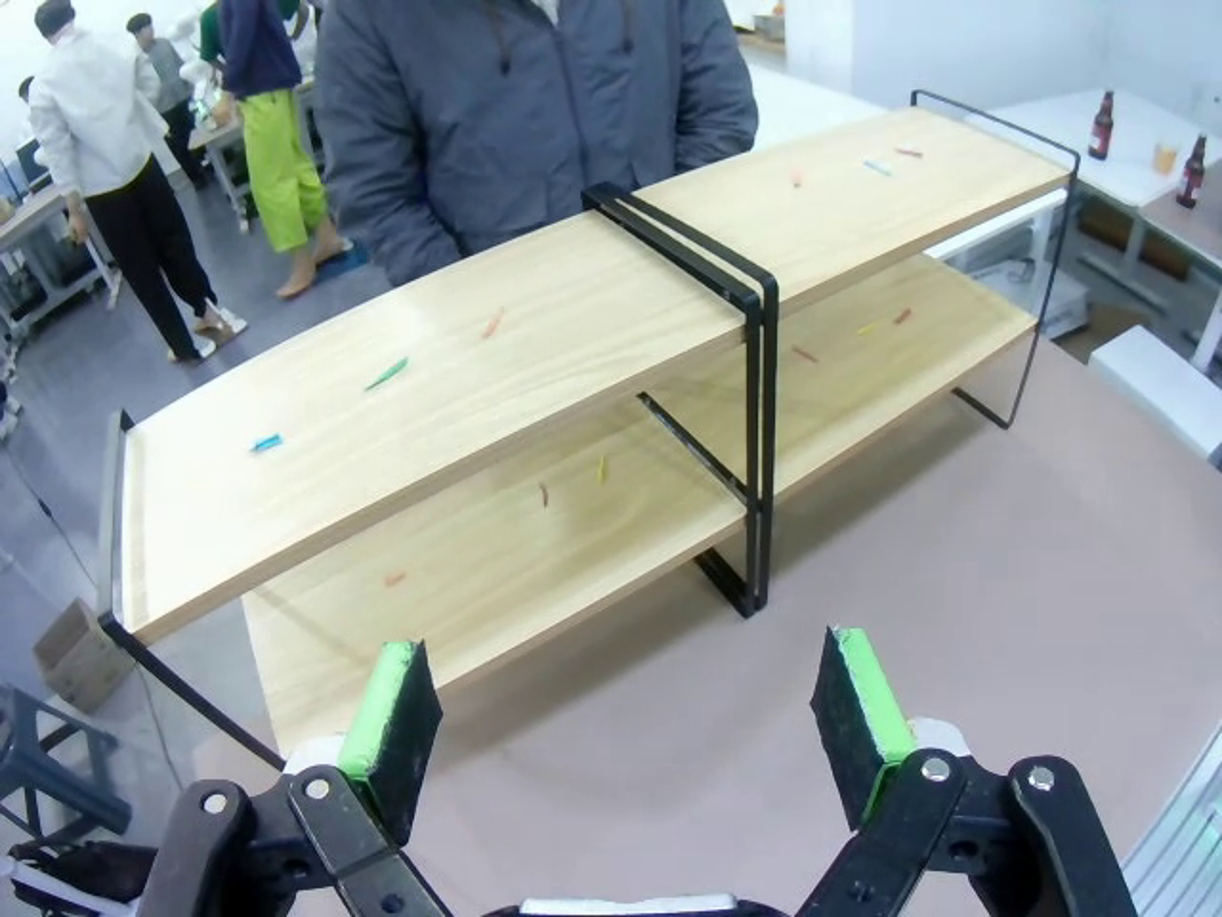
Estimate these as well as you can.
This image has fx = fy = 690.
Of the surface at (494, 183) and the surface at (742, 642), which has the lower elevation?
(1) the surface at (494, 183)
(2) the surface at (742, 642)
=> 2
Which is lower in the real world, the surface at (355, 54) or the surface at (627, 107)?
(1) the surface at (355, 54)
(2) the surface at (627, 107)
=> 2
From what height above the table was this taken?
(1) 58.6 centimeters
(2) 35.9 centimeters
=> 1
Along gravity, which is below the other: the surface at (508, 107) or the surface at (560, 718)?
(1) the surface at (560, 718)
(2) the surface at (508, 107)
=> 1
